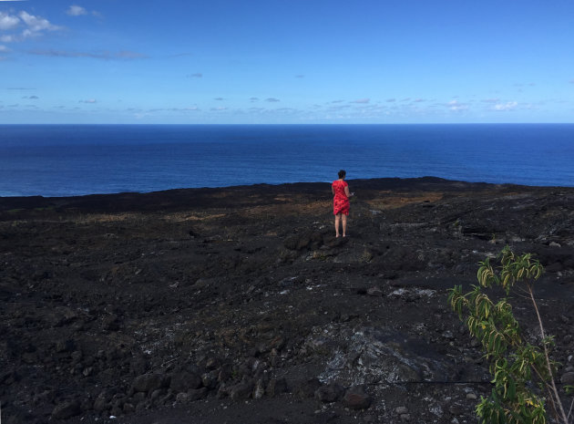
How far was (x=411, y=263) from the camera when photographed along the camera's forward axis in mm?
12383

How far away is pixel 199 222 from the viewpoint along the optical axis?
2617 centimetres

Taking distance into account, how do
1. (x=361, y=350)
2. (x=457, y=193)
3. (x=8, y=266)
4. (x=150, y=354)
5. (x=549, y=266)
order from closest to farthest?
1. (x=361, y=350)
2. (x=150, y=354)
3. (x=549, y=266)
4. (x=8, y=266)
5. (x=457, y=193)

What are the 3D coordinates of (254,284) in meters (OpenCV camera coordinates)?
(-0.89, 1.98, 12.10)

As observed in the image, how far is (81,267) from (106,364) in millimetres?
7732

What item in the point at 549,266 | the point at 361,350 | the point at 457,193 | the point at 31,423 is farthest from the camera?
the point at 457,193

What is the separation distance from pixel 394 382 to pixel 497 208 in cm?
1481

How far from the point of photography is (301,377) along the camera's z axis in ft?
23.6

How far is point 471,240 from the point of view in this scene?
48.1 feet

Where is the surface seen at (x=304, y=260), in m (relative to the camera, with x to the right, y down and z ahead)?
(0.55, 1.50, 13.70)

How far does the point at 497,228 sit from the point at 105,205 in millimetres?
33166

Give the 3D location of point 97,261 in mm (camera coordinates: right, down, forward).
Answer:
(-6973, 1815, 16266)

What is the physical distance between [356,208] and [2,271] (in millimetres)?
17258

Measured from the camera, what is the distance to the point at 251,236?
63.1 feet

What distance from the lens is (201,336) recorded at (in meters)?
9.12

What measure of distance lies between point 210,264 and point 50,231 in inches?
585

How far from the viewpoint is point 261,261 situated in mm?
14250

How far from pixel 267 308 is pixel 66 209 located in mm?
32552

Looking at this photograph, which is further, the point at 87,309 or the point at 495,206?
the point at 495,206

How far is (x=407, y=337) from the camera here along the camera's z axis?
26.2ft

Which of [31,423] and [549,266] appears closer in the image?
[31,423]

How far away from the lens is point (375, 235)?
1548 cm

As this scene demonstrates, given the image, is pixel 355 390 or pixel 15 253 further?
pixel 15 253
